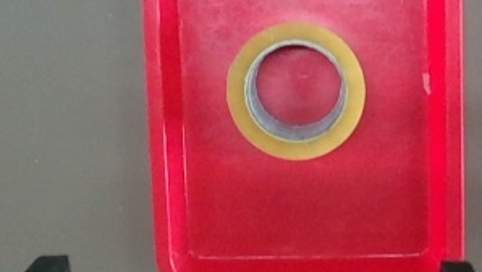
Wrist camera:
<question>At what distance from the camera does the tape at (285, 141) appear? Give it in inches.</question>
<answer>Depth: 20.1 inches.</answer>
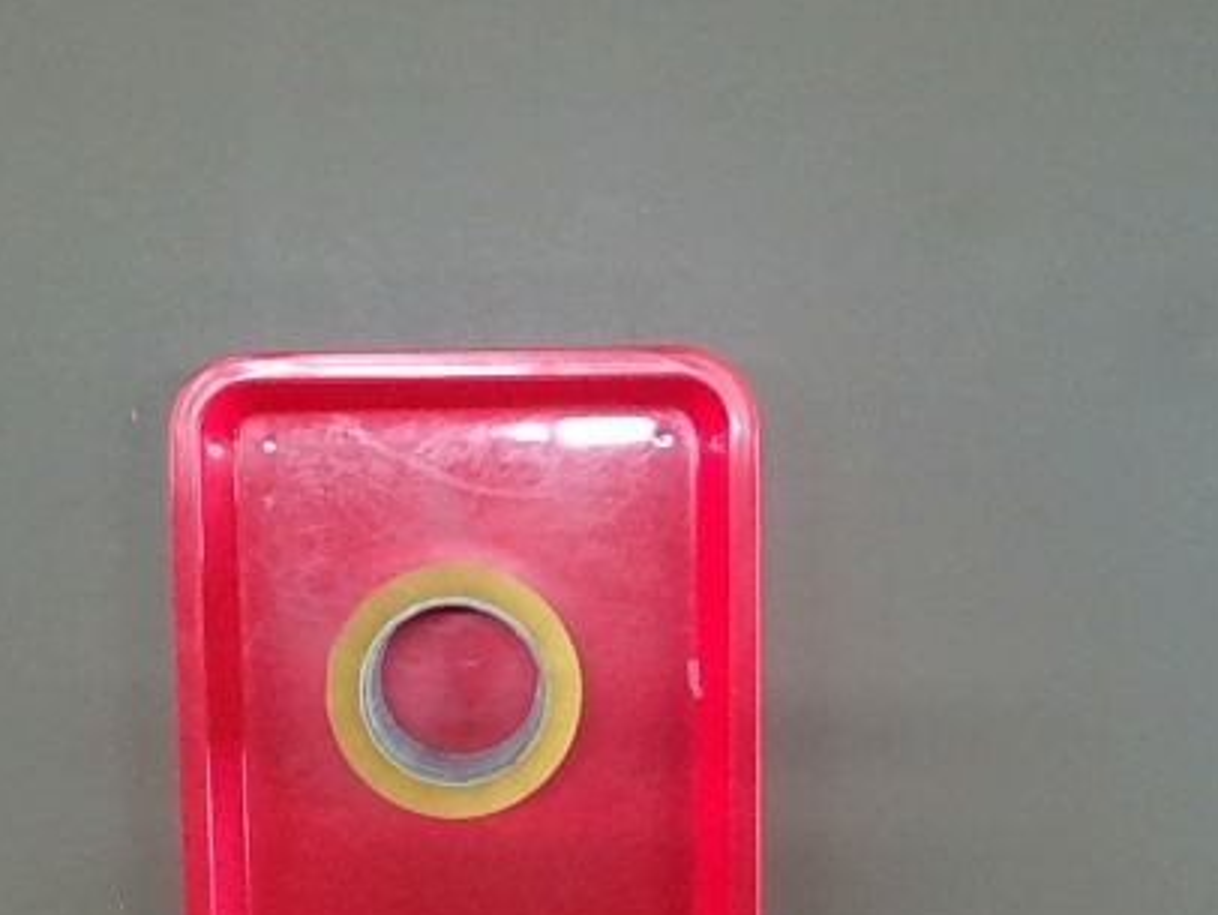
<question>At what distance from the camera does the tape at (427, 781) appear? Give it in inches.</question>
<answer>Depth: 20.2 inches.</answer>
